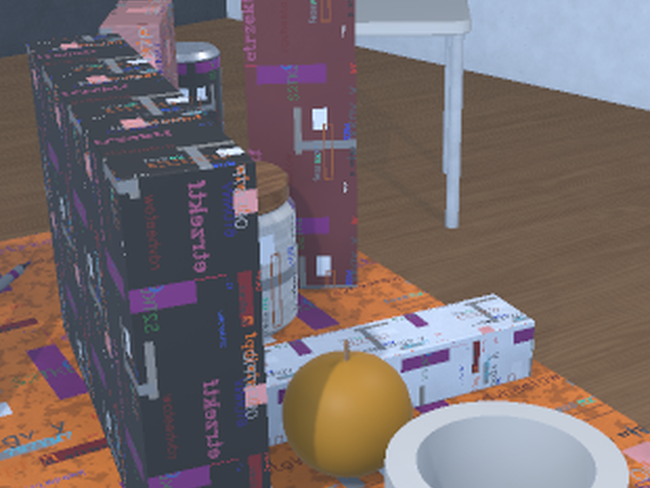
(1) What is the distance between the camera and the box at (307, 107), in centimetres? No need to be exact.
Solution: 71
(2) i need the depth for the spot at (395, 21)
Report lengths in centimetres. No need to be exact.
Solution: 234
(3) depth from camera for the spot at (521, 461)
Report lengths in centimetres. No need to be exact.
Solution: 52
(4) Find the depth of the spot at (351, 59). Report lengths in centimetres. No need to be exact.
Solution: 70
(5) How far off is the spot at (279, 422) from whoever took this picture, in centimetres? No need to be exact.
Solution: 57
